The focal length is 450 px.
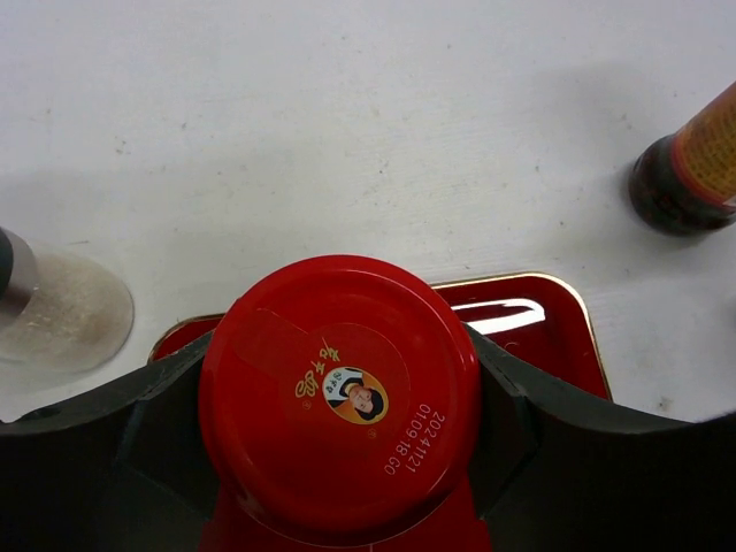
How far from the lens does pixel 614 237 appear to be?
11.08 inches

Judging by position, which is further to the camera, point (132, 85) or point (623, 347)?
point (132, 85)

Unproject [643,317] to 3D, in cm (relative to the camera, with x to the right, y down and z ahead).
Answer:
(17.1, 2.1, 26.7)

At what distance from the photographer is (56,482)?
0.060 m

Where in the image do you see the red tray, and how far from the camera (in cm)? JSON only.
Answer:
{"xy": [553, 328], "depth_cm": 25.6}

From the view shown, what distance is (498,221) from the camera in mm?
282

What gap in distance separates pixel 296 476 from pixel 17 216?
28.1cm

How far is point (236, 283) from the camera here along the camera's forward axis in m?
0.267

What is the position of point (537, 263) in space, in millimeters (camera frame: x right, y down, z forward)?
(110, -11, 275)

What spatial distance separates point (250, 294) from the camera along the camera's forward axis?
0.355 ft

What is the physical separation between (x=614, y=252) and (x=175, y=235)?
273 mm

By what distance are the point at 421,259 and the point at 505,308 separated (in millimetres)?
57

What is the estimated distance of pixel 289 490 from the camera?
92 mm

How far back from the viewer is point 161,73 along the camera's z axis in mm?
307

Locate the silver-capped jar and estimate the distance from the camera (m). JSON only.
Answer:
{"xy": [59, 312], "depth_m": 0.201}

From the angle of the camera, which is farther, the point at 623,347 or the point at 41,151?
the point at 41,151

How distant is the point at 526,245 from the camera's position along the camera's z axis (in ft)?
0.913

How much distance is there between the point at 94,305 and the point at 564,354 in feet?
0.826

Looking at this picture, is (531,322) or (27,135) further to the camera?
(27,135)
